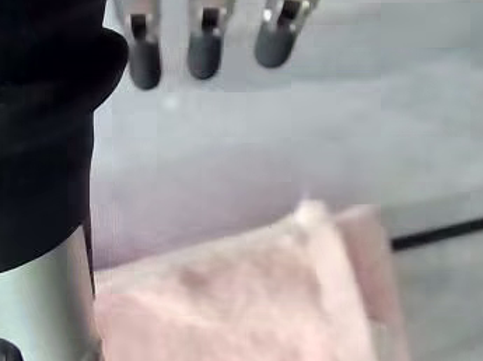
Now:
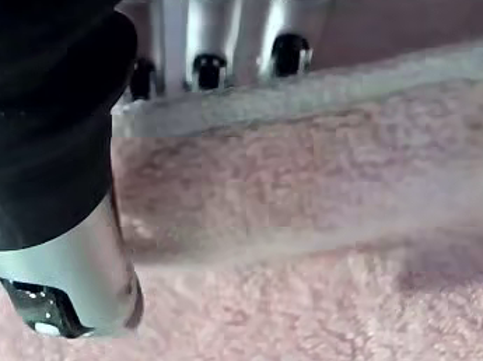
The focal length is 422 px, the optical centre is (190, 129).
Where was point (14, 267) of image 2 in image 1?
on the gripper
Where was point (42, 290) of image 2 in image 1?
on the gripper
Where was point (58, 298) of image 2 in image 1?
on the gripper
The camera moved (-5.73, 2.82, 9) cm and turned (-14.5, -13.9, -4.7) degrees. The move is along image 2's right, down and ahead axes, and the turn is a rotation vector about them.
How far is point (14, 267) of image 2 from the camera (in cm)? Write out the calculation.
In image 1: it moves with the camera, so can't triangulate
Estimated depth ≈ 7.8 cm
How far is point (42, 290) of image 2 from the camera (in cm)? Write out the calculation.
In image 1: it moves with the camera, so can't triangulate
Estimated depth ≈ 8.3 cm
